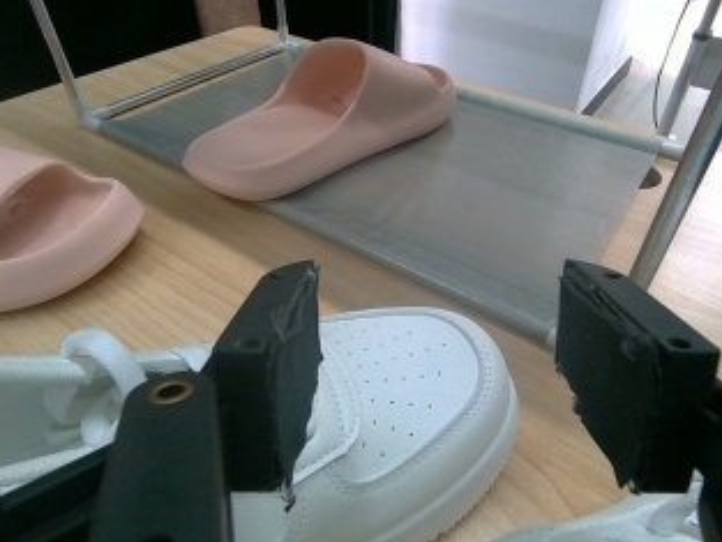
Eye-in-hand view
**Am I right that point column 681, row 19 is closer to the camera than point column 414, row 79, or not? (Y/N)**
N

**I need the actual distance from point column 457, row 21 to point column 414, row 79, not the on-screen one. Answer in mm. Roughly is fine. Number only.**
1541

**Given 380 mm, is point column 393, row 513 nearer the camera than that? (Y/N)**
Y

**Between point column 457, row 21 and point column 1, row 520, which is further from where the shot was taken?**
point column 457, row 21

**So which is further, point column 464, row 268 or point column 656, row 86?**
point column 656, row 86

